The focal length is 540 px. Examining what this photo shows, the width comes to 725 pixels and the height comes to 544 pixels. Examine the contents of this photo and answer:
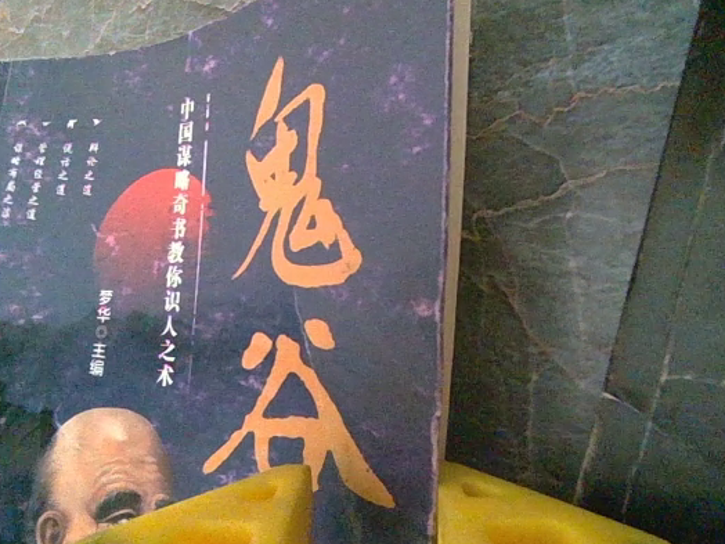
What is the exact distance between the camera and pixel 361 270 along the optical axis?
0.297ft

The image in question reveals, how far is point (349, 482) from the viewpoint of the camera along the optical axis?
8.9cm

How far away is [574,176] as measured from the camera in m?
0.10

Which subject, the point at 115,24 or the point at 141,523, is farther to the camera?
the point at 115,24

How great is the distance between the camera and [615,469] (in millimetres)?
88

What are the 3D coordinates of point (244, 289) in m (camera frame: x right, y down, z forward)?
(-0.024, 0.004, 0.108)

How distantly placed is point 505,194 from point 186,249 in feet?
0.22

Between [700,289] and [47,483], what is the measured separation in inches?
5.53

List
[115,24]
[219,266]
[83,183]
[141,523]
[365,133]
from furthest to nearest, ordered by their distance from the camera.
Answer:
[115,24] → [83,183] → [219,266] → [365,133] → [141,523]

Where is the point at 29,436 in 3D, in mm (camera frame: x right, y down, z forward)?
(-80, 40, 129)

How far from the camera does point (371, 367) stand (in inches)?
3.47

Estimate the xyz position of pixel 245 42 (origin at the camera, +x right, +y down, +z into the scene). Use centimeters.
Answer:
(-2.5, -4.8, 11.4)

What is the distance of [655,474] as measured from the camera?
3.32 inches

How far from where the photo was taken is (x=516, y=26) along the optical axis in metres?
0.11

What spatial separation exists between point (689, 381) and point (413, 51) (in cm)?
6.9

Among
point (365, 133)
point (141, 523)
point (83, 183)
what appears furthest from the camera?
point (83, 183)

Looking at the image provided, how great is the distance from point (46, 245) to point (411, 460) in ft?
0.35

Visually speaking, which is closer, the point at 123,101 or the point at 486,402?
the point at 486,402

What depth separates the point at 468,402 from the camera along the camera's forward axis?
105 mm

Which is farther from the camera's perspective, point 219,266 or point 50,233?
point 50,233

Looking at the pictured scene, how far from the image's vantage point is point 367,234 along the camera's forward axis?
0.297 ft

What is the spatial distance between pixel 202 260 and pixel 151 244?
1.6 centimetres

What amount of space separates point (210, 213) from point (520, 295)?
66 mm
